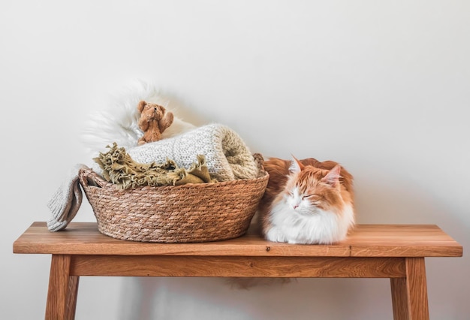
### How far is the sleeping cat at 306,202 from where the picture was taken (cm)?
195 centimetres

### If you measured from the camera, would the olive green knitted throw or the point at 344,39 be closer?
The olive green knitted throw

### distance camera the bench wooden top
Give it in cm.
195 centimetres

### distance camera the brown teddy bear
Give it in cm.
210 centimetres

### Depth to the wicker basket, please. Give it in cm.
189 centimetres

